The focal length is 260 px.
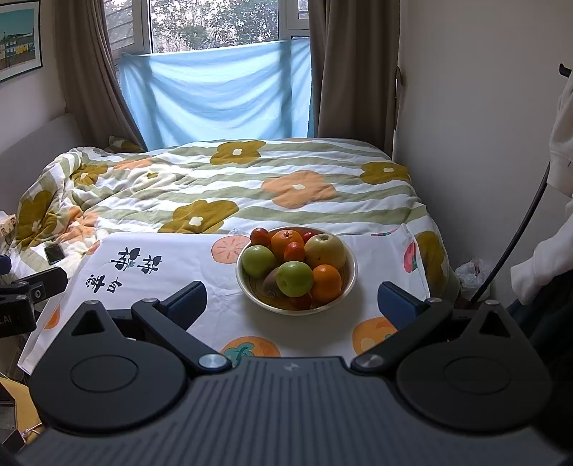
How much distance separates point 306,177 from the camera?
3.645 feet

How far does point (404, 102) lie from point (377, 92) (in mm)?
183

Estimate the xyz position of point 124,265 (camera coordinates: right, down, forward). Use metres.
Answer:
(-0.344, 0.094, 0.474)

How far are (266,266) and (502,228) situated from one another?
0.770 metres

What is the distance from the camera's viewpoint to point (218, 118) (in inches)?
64.37

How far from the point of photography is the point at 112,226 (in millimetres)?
905

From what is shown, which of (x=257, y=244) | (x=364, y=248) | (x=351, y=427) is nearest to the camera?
(x=351, y=427)

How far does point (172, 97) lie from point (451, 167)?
5.485ft

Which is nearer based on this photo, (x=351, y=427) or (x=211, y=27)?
(x=351, y=427)

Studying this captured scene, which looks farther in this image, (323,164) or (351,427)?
(323,164)

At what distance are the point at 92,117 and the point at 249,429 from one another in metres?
2.084

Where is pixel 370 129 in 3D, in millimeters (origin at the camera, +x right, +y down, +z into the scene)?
(499, -559, 1537)

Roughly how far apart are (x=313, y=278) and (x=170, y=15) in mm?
1814

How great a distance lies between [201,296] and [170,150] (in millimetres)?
1479

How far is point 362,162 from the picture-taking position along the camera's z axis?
122.7 centimetres

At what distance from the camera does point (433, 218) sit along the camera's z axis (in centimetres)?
112.6

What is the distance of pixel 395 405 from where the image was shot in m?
0.041

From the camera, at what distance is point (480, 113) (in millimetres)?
709

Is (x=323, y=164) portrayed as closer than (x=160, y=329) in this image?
No

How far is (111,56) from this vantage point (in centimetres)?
122.8

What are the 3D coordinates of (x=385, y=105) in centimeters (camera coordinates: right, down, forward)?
(57.5, -67.9, 141.8)

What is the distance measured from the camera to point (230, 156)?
131.0cm

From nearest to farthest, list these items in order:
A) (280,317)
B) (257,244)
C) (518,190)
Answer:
(280,317) → (257,244) → (518,190)
